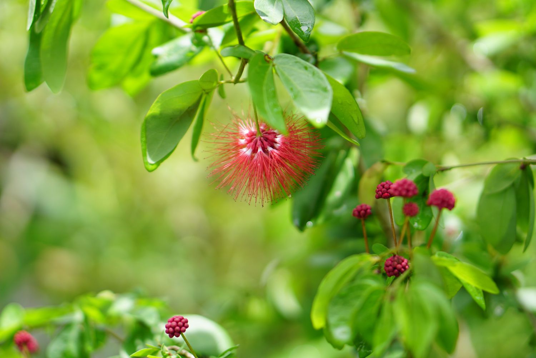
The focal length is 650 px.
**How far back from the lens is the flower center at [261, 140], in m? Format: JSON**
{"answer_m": 0.365}

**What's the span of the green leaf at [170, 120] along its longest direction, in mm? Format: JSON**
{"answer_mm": 49}

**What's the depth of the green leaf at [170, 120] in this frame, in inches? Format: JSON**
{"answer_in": 13.5}

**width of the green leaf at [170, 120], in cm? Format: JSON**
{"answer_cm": 2.3}

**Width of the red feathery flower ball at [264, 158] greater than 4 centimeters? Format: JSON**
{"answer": true}

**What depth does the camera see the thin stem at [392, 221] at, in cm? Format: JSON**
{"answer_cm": 32.8}

